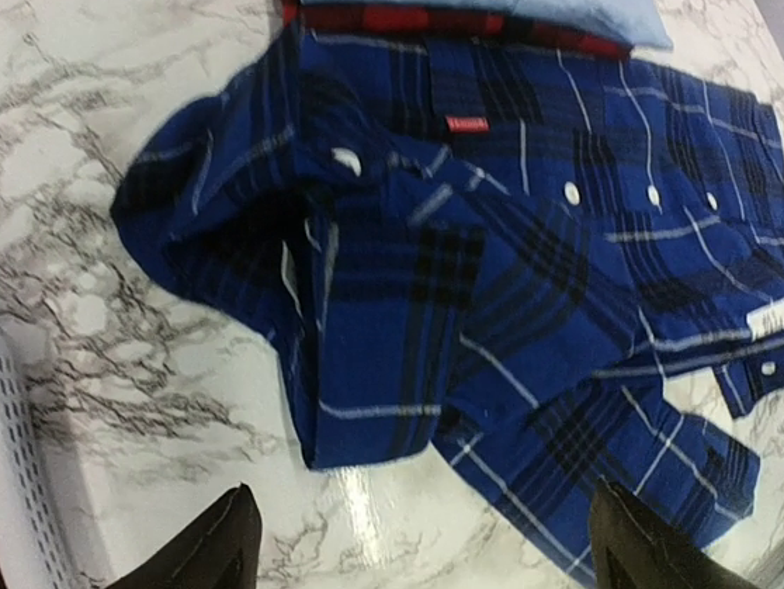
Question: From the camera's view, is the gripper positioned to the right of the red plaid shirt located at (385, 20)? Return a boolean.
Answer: True

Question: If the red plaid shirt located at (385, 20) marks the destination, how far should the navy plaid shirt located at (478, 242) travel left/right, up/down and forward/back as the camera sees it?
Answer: Left by 1.6 inches; up by 5.3 inches; forward by 3.0 inches

